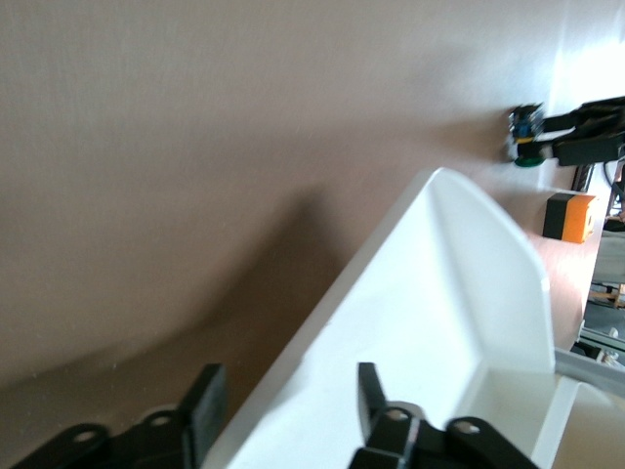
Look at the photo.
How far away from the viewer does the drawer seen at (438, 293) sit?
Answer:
about 28.3 centimetres
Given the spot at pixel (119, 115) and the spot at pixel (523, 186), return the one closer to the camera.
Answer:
the spot at pixel (119, 115)
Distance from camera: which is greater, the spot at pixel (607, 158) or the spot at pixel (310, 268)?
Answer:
the spot at pixel (607, 158)
